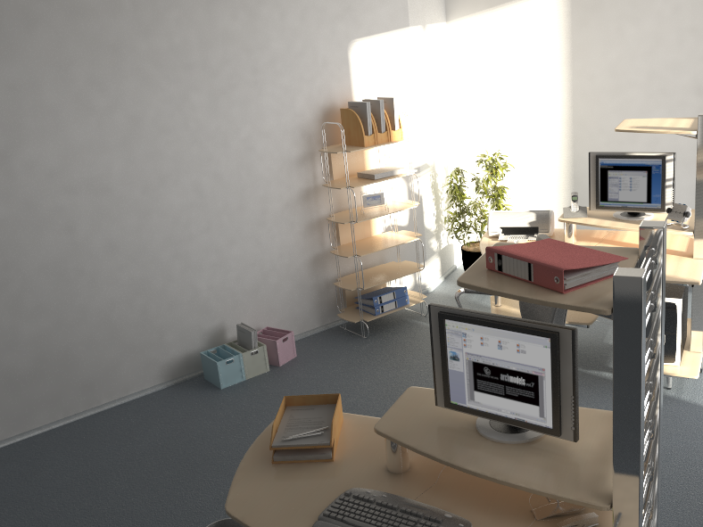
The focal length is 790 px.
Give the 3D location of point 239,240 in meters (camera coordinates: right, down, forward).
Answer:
(-0.77, -0.16, 5.49)

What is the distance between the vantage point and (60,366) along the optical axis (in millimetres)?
4920

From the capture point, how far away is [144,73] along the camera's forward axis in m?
4.90

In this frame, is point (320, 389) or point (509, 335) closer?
point (509, 335)

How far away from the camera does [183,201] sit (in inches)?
205

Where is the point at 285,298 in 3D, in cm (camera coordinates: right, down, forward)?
(-48, 25, 580)

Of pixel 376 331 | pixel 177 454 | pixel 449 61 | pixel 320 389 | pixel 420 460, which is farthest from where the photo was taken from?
pixel 449 61

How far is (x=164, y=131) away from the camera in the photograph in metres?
5.04

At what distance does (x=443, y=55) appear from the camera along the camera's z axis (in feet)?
21.9

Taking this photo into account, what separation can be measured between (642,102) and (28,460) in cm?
503

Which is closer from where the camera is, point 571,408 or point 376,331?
point 571,408

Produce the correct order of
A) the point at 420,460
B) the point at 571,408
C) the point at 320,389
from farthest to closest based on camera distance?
the point at 320,389, the point at 420,460, the point at 571,408

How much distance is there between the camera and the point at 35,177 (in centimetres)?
463

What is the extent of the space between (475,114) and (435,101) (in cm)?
45

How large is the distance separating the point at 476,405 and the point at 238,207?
320 centimetres

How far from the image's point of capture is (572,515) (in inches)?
94.0

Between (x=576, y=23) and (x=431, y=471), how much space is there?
4.63 meters

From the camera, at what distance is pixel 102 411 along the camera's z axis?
5.09 meters

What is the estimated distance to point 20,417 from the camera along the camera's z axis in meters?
4.83

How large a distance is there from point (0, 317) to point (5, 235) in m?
0.48

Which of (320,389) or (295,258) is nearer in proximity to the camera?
(320,389)

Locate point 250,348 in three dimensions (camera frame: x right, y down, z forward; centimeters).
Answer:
(-68, 57, 535)

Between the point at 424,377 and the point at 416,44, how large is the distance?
2.67m
